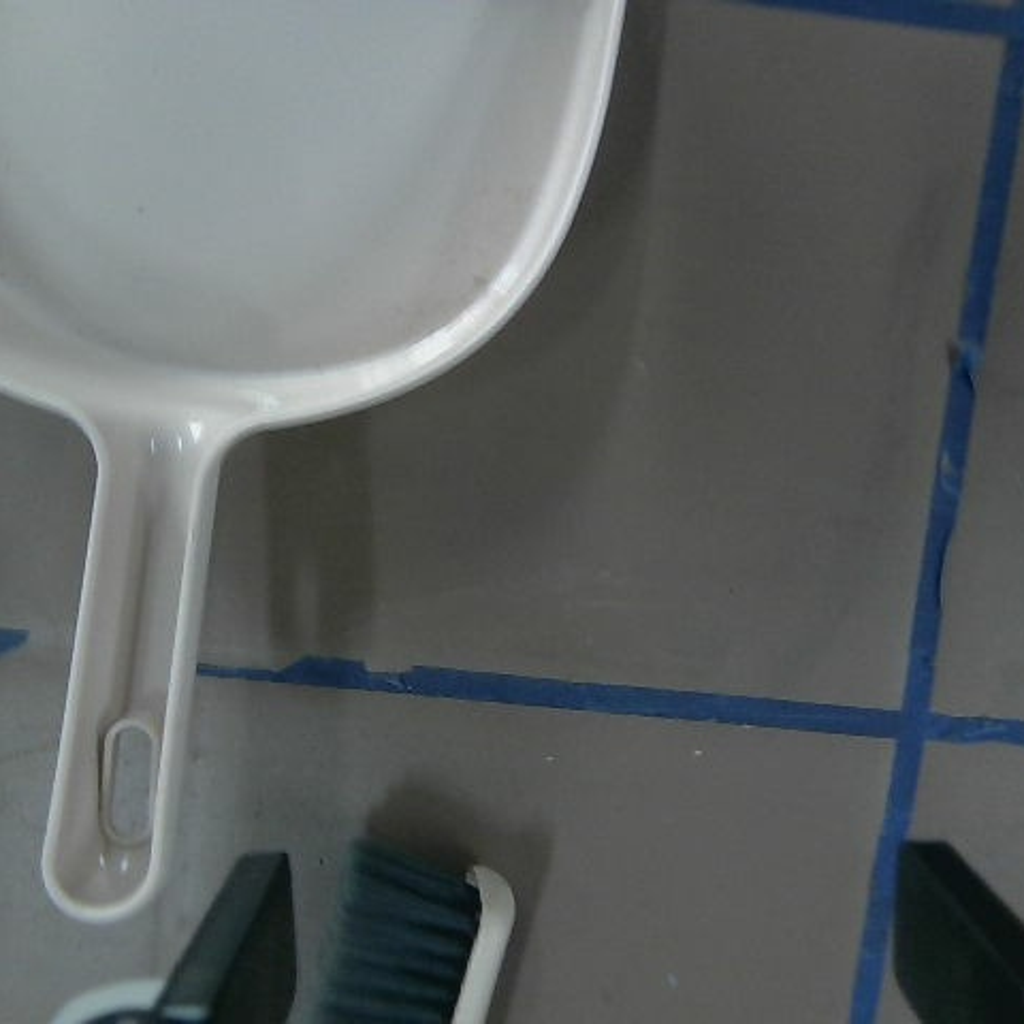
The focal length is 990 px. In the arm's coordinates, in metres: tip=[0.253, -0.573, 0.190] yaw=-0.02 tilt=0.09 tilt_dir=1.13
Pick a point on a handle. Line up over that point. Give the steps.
Handle: at (158, 645)
Going straight down, the gripper lands at: (530, 665)
Gap right in the picture ≈ -0.104 m
Gap up in the picture ≈ 0.021 m
Picture right, in the arm's axes = (cos(yaw), sin(yaw)) = (cos(-0.02), sin(-0.02)) = (1.000, -0.020)
Picture up, in the arm's axes = (-sin(yaw), cos(yaw)) = (0.020, 1.000)
Move = gap right × picture right + gap up × picture up = -0.104 × (1.000, -0.020) + 0.021 × (0.020, 1.000) = (-0.104, 0.023) m
Target = tip + move = (0.253, -0.573) + (-0.104, 0.023) = (0.149, -0.550) m
Distance to move = √((-0.104)² + 0.023²) = 0.107 m
Lined up before the move (within 0.02 m)? 0.107 ≥ 0.02, so no
